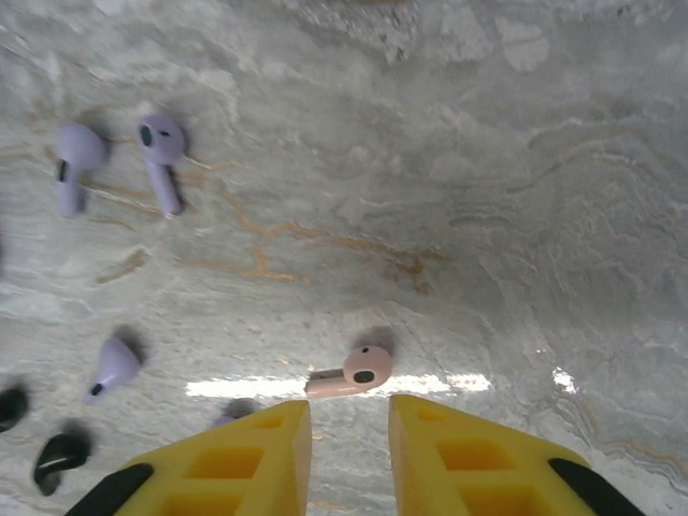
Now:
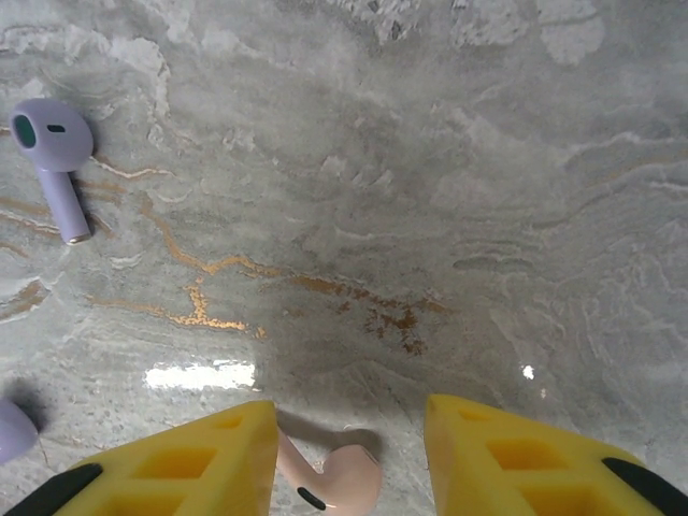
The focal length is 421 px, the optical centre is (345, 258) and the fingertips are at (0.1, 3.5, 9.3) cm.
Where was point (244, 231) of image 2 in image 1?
[293, 204]
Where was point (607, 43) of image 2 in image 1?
[552, 55]
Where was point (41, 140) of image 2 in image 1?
[156, 141]
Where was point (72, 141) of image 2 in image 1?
[173, 142]
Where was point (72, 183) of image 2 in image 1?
[170, 174]
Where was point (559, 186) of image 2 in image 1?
[524, 160]
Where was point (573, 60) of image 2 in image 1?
[528, 68]
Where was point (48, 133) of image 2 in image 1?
[160, 137]
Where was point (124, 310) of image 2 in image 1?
[204, 268]
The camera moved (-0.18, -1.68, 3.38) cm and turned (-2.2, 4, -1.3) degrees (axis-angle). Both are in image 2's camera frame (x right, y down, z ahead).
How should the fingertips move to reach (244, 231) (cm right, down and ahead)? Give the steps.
Same point in image 1: (293, 204)
Lens distortion: small
Corrected for the turn = (293, 204) rotated by (2.2, -4, 1.3) degrees = (264, 185)
Disparity in y = 185 − 231 = -46 px
Pixels from centre = 185 − 258 = -73 px
Depth = (focal length × move down − pixels from centre × move ahead) ÷ disparity = (421 × (-1.68) − (-73) × 3.38) ÷ (-46) = (-707.28 − (-246.74)) ÷ (-46) = -460.54 ÷ (-46) = 10.0 cm
Right of the camera = (x − centre x) × depth ÷ focal length = (244 − 345) × 10.0 ÷ 421 = -2.4 cm
Down from the camera = (y − centre y) × depth ÷ focal length = (231 − 258) × 10.0 ÷ 421 = -0.6 cm
Offset = (right, down, depth) − fingertips = (-2.4, -0.6, 10.0) − (0.1, 3.5, 9.3) = (-2.5, -4.1, 0.7) cm
Between the fingers? no
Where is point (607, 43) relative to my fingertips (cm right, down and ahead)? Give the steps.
Same point in image 1: (552, 55)
Lens distortion: small
Corrected for the turn = (552, 55) rotated by (2.2, -4, 1.3) degrees = (525, 46)
Disparity in x = 525 − 607 = -82 px
Pixels from centre = 525 − 345 = 180 px
Depth = (focal length × move right − pixels from centre × move ahead) ÷ disparity = (421 × (-0.18) − 180 × 3.38) ÷ (-82) = (-75.78 − 608.4) ÷ (-82) = -684.18 ÷ (-82) = 8.3 cm
Right of the camera = (x − centre x) × depth ÷ focal length = (607 − 345) × 8.3 ÷ 421 = 5.2 cm
Down from the camera = (y − centre y) × depth ÷ focal length = (43 − 258) × 8.3 ÷ 421 = -4.2 cm
Offset = (right, down, depth) − fingertips = (5.2, -4.2, 8.3) − (0.1, 3.5, 9.3) = (5.1, -7.7, -1.0) cm
Between the fingers? no
